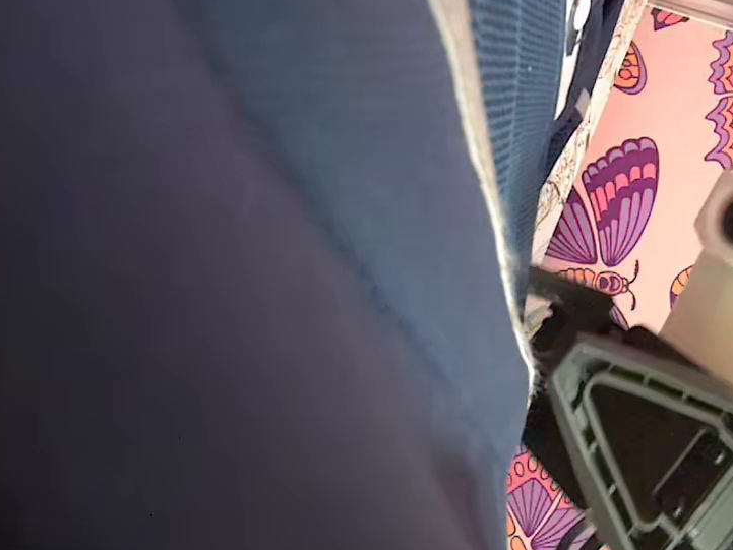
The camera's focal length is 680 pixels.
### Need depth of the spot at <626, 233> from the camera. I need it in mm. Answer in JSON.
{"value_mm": 748}

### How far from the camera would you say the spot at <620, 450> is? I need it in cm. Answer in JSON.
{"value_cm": 20.7}

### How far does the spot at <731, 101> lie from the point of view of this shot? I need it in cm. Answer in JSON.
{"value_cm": 72.2}

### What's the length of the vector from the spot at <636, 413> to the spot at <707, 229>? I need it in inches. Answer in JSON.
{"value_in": 3.6}

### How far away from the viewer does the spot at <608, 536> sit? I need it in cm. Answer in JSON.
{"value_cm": 21.1}

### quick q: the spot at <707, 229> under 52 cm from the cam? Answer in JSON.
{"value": true}

